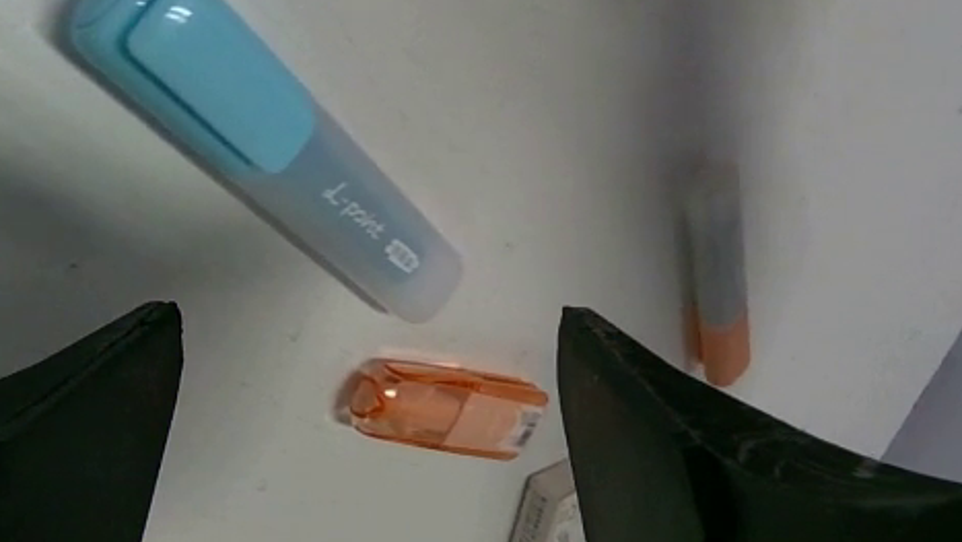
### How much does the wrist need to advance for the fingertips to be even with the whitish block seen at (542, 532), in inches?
Around 1.0 in forward.

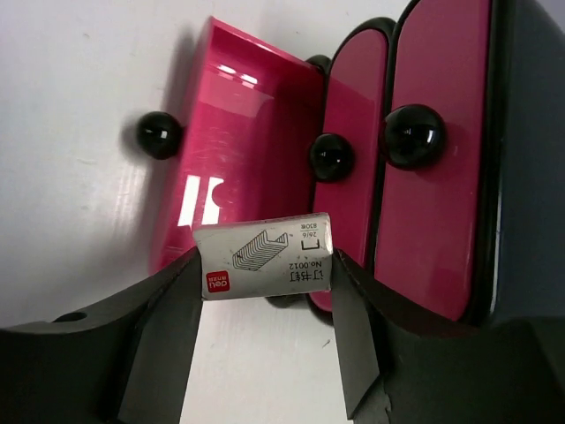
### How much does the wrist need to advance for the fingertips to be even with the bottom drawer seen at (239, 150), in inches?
Around 5.1 in forward.

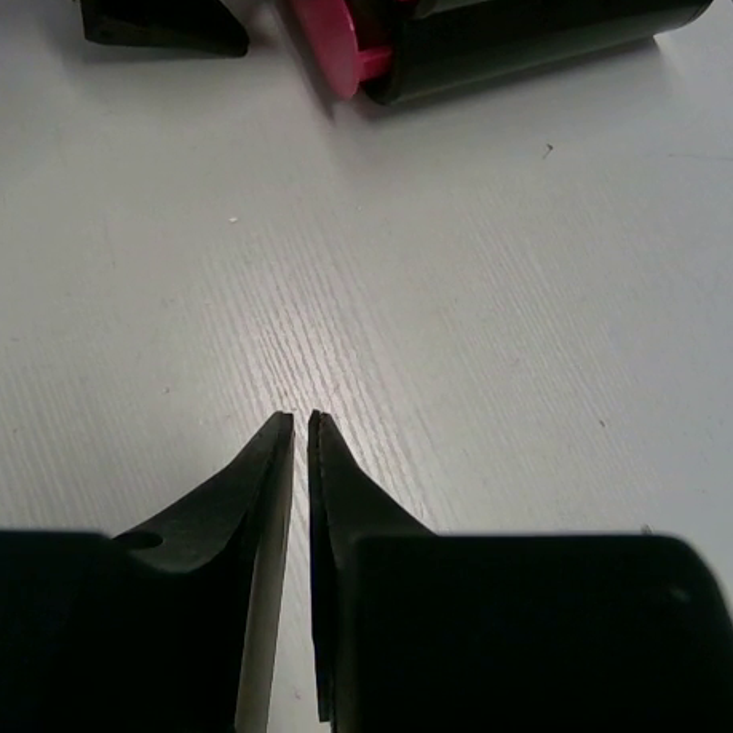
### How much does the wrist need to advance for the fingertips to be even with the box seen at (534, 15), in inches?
Around 9.2 in forward.

